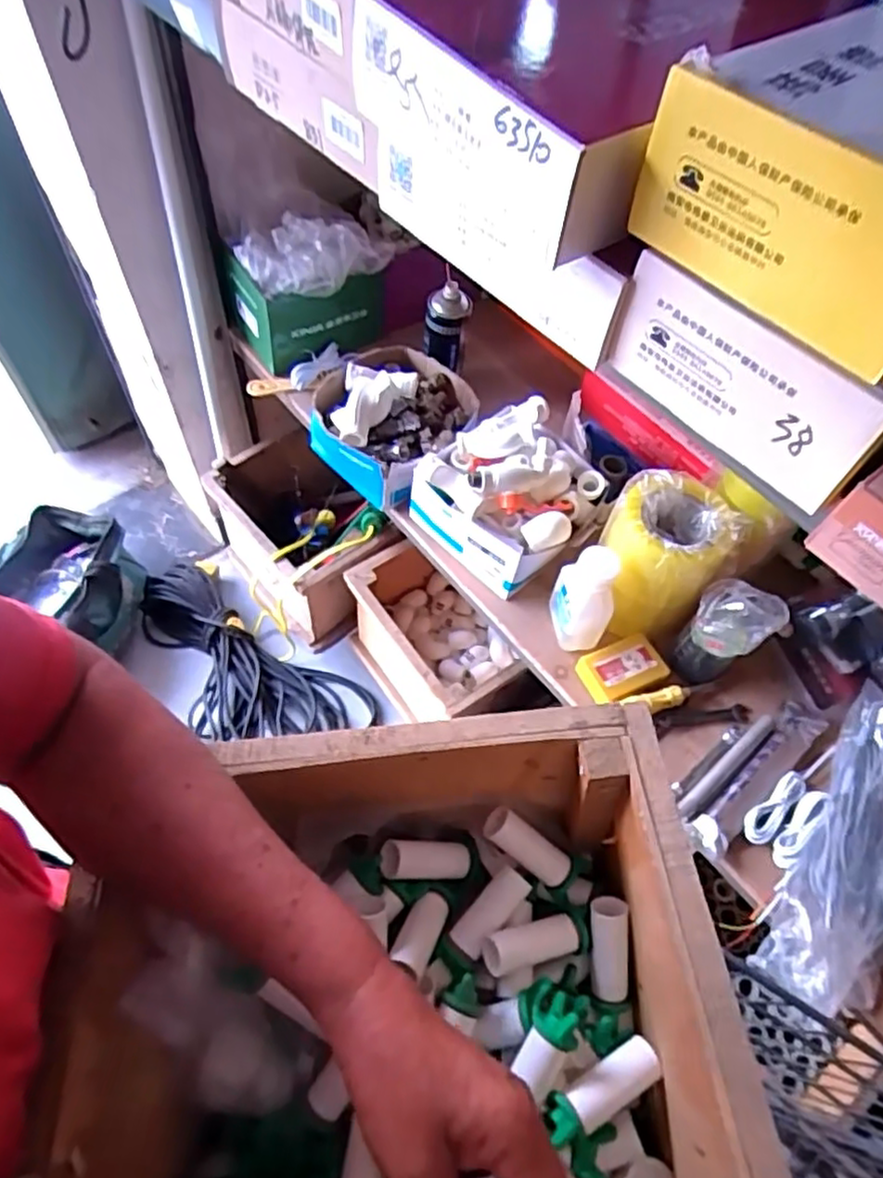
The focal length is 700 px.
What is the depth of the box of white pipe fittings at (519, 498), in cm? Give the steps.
Opposite edges: (411, 519), (545, 400)
Physical span ≈ 23.4 cm
Span in pixels = √((545 - 411)² + (519 - 400)²) = 179 px
Depth = focal length × physical span / span in pixels = 700 × 23.4 / 179 = 91.5 cm
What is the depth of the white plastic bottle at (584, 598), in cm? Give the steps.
Opposite edges: (590, 545), (575, 652)
Physical span ≈ 12.9 cm
Span in pixels = √((590 - 575)² + (652 - 545)²) = 108 px
Depth = focal length × physical span / span in pixels = 700 × 12.9 / 108 = 83.6 cm
